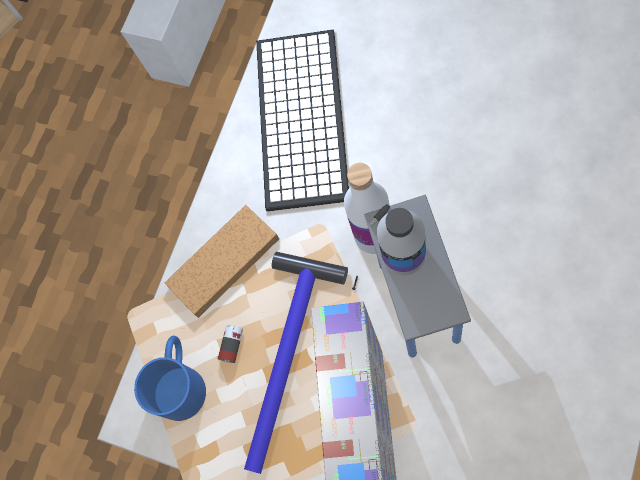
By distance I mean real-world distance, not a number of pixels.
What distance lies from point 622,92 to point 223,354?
0.715 metres

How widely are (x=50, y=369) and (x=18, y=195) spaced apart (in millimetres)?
535

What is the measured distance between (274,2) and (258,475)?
770 millimetres

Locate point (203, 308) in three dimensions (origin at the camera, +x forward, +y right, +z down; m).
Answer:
(1.152, -0.172, 0.101)

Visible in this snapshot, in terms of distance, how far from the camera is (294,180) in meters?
1.194

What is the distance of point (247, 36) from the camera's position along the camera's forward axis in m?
2.330

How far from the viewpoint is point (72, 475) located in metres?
1.987

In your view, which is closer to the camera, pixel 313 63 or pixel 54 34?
pixel 313 63

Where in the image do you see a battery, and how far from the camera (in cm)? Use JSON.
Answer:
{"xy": [230, 344], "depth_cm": 111.7}

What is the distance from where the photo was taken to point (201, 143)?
2238 millimetres

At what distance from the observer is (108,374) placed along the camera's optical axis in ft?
6.754

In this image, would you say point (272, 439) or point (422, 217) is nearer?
point (422, 217)

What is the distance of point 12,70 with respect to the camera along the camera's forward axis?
2415 mm

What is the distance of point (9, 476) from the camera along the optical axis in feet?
6.594

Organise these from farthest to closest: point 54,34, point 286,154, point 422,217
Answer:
1. point 54,34
2. point 286,154
3. point 422,217

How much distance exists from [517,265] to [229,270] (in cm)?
42.0

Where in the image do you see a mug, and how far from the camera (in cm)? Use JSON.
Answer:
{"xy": [170, 386], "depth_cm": 113.3}

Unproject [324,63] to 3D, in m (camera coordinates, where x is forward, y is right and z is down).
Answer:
(1.254, 0.007, -0.284)

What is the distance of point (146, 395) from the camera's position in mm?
1095
